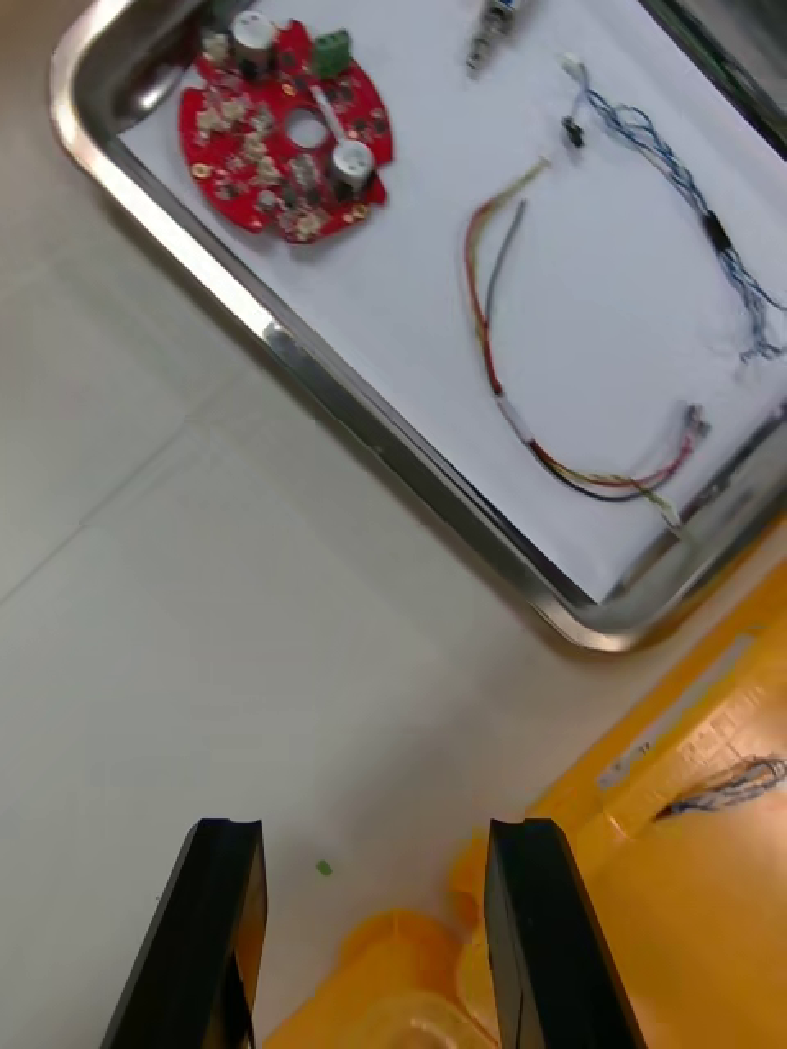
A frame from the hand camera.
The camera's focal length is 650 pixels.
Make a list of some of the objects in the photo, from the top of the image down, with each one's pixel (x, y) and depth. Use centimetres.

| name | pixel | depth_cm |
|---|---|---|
| silver metal tray | [115, 66] | 27.7 |
| blue white twisted cable | [628, 123] | 29.4 |
| red circuit board | [238, 149] | 27.5 |
| white paper sheet | [615, 312] | 29.9 |
| red yellow wire harness | [595, 485] | 30.2 |
| orange plastic bin | [691, 907] | 31.2 |

